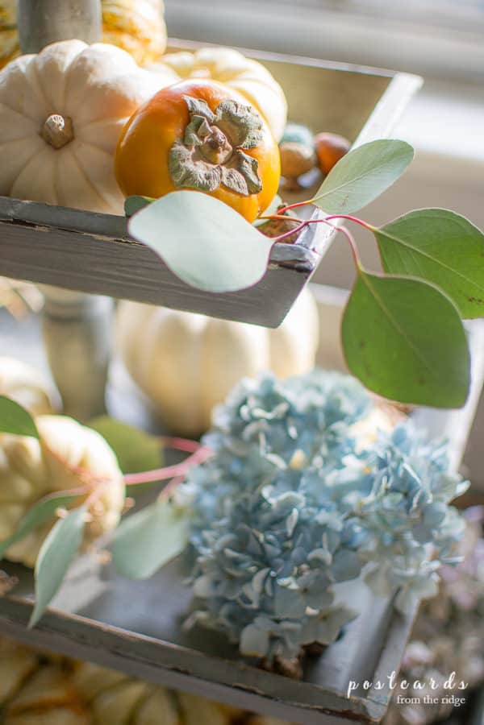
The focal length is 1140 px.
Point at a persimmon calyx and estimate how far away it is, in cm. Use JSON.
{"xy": [218, 148], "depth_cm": 48.4}
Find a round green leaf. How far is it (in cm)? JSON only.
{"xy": [202, 241], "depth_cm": 42.4}
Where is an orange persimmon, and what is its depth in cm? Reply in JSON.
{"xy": [200, 147], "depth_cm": 48.6}
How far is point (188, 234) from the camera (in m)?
0.424
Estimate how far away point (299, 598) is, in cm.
60.8
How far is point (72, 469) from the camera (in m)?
0.690
